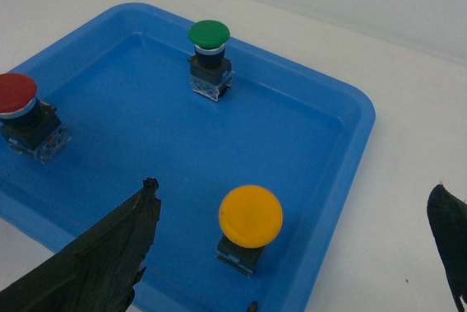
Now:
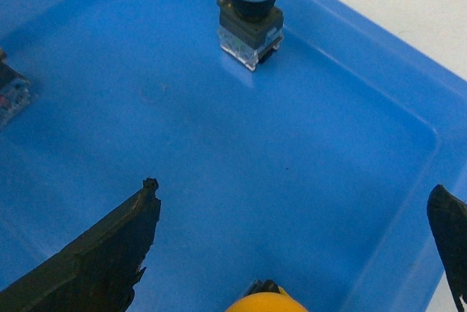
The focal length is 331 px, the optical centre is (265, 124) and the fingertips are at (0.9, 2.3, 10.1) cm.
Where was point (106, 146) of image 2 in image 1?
[126, 162]
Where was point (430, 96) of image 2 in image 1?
[331, 98]
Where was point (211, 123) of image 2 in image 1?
[194, 136]
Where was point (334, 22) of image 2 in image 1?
[264, 63]
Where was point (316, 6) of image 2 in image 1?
[251, 55]
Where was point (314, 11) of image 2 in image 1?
[250, 59]
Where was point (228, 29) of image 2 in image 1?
[196, 76]
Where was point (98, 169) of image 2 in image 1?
[123, 177]
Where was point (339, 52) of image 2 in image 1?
[271, 81]
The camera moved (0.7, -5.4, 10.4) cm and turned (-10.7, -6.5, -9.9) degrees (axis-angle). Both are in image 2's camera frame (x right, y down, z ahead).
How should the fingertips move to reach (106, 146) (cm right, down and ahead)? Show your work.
Same point in image 1: (126, 162)
Lens distortion: small
Without the rotation = (126, 162) rotated by (10.7, 6.5, 9.9) degrees = (169, 80)
Shift in y = 80 − 146 = -66 px
Pixels from centre = 80 − 124 = -44 px
Depth = (focal length × move down − pixels from centre × move ahead) / shift = (331 × (-5.4) − (-44) × 10.4) / (-66) = (-1787.4 − (-457.6)) / (-66) = -1329.8 / (-66) = 20.1 cm
Right of the camera = (x − centre x) × depth / focal length = (106 − 265) × 20.1 / 331 = -9.7 cm
Down from the camera = (y − centre y) × depth / focal length = (146 − 124) × 20.1 / 331 = 1.3 cm
Offset = (right, down, depth) − fingertips = (-9.7, 1.3, 20.1) − (0.9, 2.3, 10.1) = (-10.6, -1.0, 10.0) cm
Between the fingers? no
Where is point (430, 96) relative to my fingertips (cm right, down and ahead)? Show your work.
Same point in image 1: (331, 98)
Lens distortion: small
Without the rotation = (331, 98) rotated by (10.7, 6.5, 9.9) degrees = (383, 49)
Shift in x = 383 − 430 = -47 px
Pixels from centre = 383 − 265 = 118 px
Depth = (focal length × move right − pixels from centre × move ahead) / shift = (331 × 0.7 − 118 × 10.4) / (-47) = (231.7 − 1227.2) / (-47) = -995.5 / (-47) = 21.2 cm
Right of the camera = (x − centre x) × depth / focal length = (430 − 265) × 21.2 / 331 = 10.6 cm
Down from the camera = (y − centre y) × depth / focal length = (96 − 124) × 21.2 / 331 = -1.8 cm
Offset = (right, down, depth) − fingertips = (10.6, -1.8, 21.2) − (0.9, 2.3, 10.1) = (9.7, -4.1, 11.1) cm
Between the fingers? no
